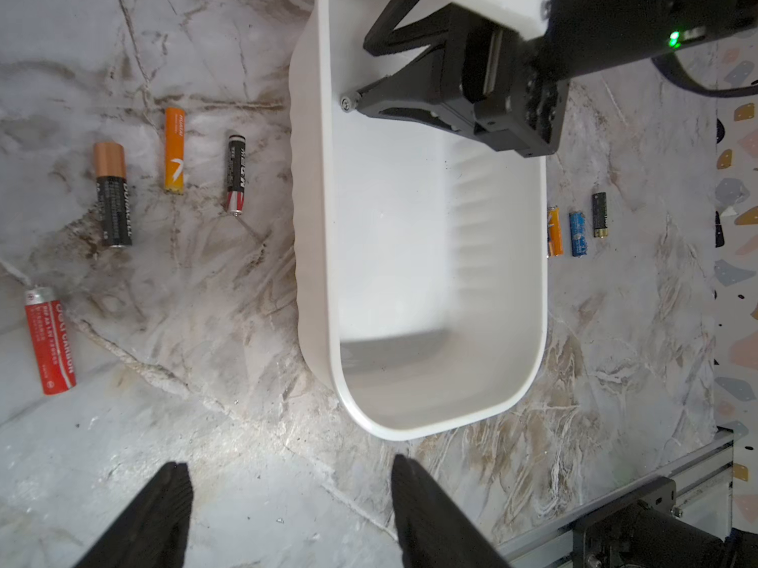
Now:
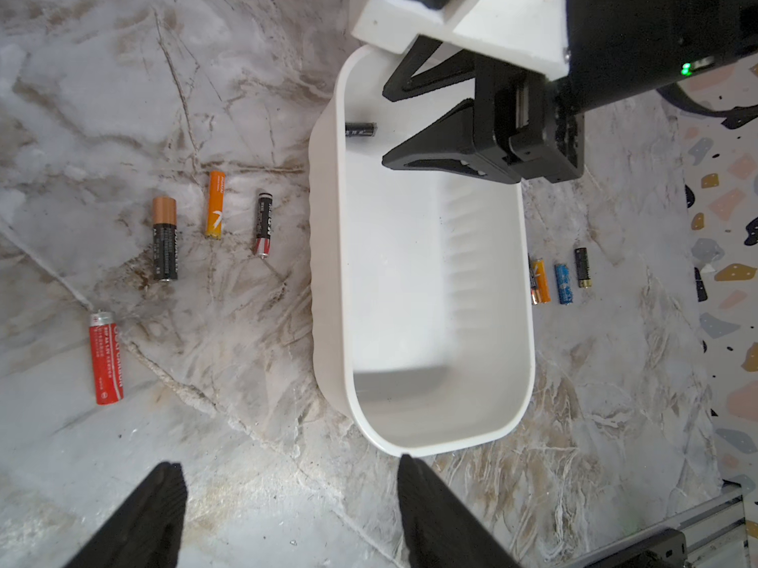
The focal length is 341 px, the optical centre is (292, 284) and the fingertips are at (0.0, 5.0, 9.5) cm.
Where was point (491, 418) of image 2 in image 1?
[495, 390]
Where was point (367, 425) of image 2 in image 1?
[356, 408]
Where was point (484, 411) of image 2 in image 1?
[488, 382]
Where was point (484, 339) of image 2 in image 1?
[492, 301]
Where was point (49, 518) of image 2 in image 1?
[2, 517]
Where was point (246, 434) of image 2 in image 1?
[224, 414]
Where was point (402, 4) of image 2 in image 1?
out of view
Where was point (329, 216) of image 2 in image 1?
[311, 168]
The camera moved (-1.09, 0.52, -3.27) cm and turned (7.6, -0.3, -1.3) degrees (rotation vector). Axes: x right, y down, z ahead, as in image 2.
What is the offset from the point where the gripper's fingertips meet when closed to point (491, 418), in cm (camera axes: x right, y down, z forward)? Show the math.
In image 1: (495, 390)
Lens distortion: small, but non-square pixels can throw off triangulation
Depth by eye ≈ 24.7 cm
Right of the camera ≈ 14.4 cm
Down from the camera ≈ 9.0 cm
From the fingertips = (right, down, depth) - fingertips = (14.4, 9.0, 24.7) - (0.0, 5.0, 9.5) = (14.4, 4.0, 15.2) cm
If I closed now, would that point be between the fingertips? no
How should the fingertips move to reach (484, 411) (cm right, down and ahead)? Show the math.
In image 1: (488, 382)
Lens distortion: small, but non-square pixels can throw off triangulation
Depth by eye ≈ 25.6 cm
Right of the camera ≈ 14.4 cm
Down from the camera ≈ 8.9 cm
From the fingertips = (right, down, depth) - fingertips = (14.4, 8.9, 25.6) - (0.0, 5.0, 9.5) = (14.4, 3.9, 16.1) cm
If I closed now, would that point be between the fingertips? no
